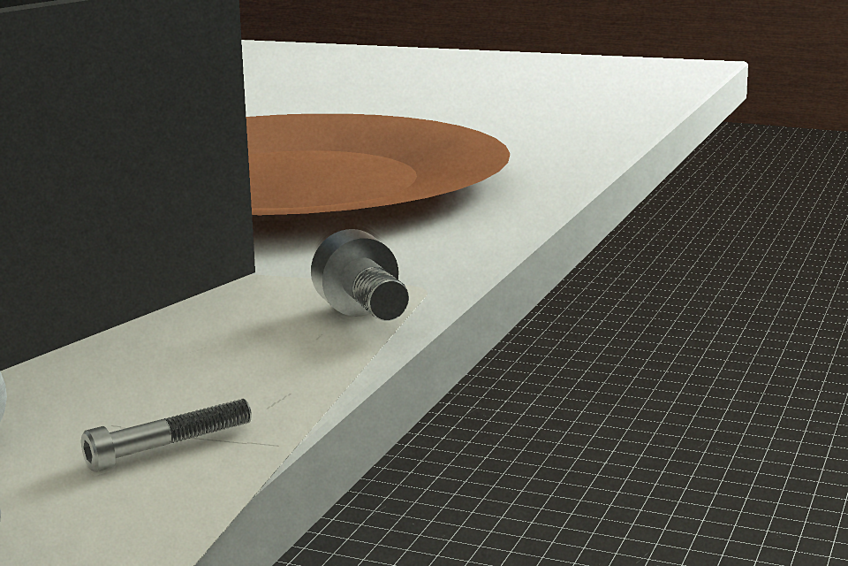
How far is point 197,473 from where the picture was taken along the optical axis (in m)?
0.408

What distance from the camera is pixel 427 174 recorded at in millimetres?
720

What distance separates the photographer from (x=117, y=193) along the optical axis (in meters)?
0.519

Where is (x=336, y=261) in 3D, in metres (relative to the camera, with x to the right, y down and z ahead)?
(-0.032, -0.008, 0.524)

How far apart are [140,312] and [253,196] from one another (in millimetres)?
166

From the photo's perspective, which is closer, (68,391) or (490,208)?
(68,391)

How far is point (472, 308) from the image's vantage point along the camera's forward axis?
1.806ft

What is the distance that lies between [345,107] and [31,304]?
1.498 ft

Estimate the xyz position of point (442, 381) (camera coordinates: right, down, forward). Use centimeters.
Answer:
(0.7, 3.7, 52.8)

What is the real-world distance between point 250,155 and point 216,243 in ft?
0.724

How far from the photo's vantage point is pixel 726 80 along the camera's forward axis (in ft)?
3.269

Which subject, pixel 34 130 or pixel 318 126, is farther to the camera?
pixel 318 126

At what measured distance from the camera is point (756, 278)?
2551 mm

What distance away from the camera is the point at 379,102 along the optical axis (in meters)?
0.941

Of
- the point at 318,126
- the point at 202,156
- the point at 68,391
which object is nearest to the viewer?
the point at 68,391

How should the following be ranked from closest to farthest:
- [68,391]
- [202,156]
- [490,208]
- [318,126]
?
[68,391] → [202,156] → [490,208] → [318,126]

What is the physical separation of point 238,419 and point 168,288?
0.132 metres

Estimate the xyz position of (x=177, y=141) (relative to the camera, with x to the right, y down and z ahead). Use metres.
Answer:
(-0.094, -0.054, 0.540)

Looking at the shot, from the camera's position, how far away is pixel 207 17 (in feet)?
1.777

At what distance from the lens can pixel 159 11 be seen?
52.1 centimetres

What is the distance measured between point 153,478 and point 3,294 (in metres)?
0.115

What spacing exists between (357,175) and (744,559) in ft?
3.329
